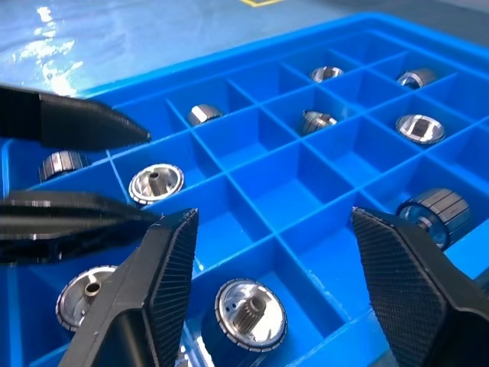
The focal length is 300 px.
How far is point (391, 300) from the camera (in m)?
0.077
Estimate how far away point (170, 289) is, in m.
0.070
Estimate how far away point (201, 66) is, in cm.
22.5
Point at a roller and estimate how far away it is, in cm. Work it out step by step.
Location: (251, 313)
Edge pixels: (202, 323), (286, 323)
Size in the image = 286 - 202 = 84 px
Real size ≈ 3.7 cm
Depth = focal length × real size / size in the image = 300 × 3.7 / 84 = 13.2 cm
